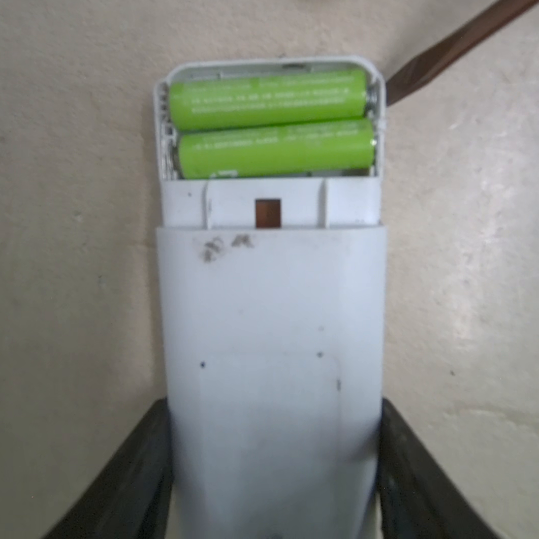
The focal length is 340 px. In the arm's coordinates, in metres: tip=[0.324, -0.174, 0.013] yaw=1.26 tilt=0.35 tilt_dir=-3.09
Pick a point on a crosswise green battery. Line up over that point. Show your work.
Crosswise green battery: pixel (328, 95)
Where the gripper would land: (267, 421)
Gap right in the picture ~ 0.014 m
Gap up in the picture ~ 0.079 m
Picture right, in the arm's axes = (cos(yaw), sin(yaw)) = (cos(1.26), sin(1.26)) = (0.306, 0.952)
Picture up, in the arm's axes = (-sin(yaw), cos(yaw)) = (-0.952, 0.306)
Move = gap right * picture right + gap up * picture up = 0.014 * (0.306, 0.952) + 0.079 * (-0.952, 0.306) = (-0.071, 0.038) m
New position = tip + move = (0.324, -0.174) + (-0.071, 0.038) = (0.253, -0.136) m
Length of the move = sqrt((-0.071)**2 + 0.038**2) = 0.081 m
Lined up before the move (within 0.02 m)? 0.081 >= 0.02, so no
